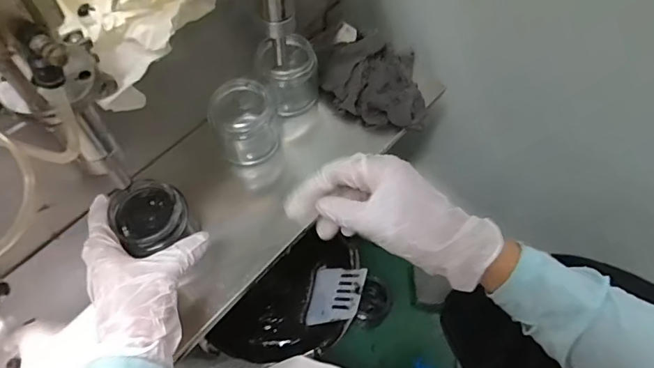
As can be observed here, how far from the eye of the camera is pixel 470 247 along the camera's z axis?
0.30 m

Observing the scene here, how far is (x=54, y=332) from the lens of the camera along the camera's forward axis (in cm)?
40.7

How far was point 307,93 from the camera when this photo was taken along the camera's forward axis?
0.54m

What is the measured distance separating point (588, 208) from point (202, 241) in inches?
20.04

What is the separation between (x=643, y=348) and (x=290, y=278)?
1.689ft

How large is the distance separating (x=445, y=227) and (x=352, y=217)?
2.49 inches

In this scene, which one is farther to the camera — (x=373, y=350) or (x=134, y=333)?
(x=373, y=350)

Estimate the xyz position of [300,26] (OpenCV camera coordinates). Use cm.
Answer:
(-3.1, -18.9, 56.3)

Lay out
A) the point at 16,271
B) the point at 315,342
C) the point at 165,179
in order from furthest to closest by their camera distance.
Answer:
the point at 315,342
the point at 165,179
the point at 16,271

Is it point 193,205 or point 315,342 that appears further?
point 315,342

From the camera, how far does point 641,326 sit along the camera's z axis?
0.29 meters

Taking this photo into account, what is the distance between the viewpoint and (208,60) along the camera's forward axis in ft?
1.75

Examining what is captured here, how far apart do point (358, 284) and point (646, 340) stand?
414mm

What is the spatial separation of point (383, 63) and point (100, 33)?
0.29 m

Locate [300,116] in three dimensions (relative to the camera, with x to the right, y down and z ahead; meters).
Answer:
(-0.030, -0.079, 0.545)

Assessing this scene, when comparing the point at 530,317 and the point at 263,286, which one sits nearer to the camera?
the point at 530,317

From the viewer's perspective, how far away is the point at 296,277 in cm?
73.2

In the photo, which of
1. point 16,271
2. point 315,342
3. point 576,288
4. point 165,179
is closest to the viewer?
point 576,288

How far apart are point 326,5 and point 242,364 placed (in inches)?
18.45

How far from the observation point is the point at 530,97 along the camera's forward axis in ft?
1.95

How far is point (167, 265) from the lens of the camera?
360mm

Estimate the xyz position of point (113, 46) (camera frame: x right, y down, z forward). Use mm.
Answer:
(-159, -103, 350)

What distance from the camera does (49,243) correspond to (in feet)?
1.48
